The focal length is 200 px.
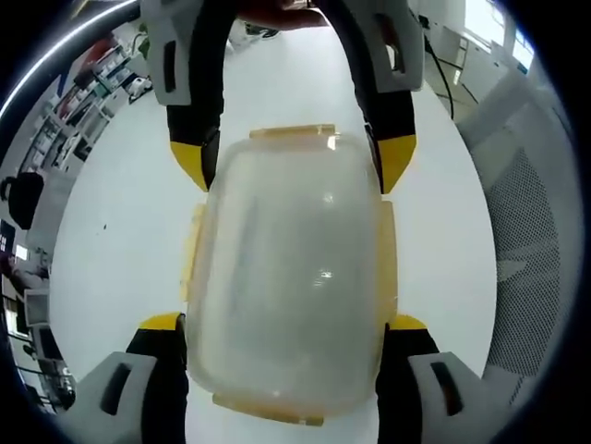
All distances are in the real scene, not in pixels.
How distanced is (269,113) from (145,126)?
0.357 meters

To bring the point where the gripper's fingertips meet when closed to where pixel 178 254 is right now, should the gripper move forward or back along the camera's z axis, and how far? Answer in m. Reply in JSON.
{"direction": "forward", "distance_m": 0.066}

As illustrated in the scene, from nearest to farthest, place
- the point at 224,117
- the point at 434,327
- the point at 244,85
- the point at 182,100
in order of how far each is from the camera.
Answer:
the point at 182,100
the point at 434,327
the point at 224,117
the point at 244,85

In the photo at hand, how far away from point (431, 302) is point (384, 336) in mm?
95

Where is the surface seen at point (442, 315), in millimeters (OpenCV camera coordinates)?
(138, 83, 121)

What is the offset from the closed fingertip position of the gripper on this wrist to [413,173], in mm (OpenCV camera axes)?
(135, -105, 51)

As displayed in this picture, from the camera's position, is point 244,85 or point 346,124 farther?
point 244,85

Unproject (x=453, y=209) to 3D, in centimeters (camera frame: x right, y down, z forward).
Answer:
(17.3, -1.5, 15.3)

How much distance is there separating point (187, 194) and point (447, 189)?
305mm

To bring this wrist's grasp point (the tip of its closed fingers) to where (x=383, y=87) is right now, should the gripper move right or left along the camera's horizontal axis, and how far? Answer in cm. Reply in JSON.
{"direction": "right", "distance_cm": 4.0}

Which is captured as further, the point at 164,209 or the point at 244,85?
the point at 244,85

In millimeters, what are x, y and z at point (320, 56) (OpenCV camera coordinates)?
(66, -359, 302)

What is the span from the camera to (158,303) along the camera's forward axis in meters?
0.174

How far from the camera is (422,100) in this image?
0.705ft

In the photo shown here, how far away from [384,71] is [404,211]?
142 mm

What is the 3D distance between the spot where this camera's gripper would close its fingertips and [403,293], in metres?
0.100

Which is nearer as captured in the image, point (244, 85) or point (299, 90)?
point (299, 90)

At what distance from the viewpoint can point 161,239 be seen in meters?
0.203

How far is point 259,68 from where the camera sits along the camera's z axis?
1.042 ft

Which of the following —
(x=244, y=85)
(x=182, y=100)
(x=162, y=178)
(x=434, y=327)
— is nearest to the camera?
(x=182, y=100)

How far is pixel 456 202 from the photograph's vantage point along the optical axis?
0.506 feet

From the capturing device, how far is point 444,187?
163 millimetres

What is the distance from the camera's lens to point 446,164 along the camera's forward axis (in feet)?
0.562

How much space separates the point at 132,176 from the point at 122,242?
13.5 centimetres

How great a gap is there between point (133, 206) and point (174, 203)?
107 mm

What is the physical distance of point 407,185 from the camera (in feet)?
0.563

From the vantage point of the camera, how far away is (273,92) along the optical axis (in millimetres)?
266
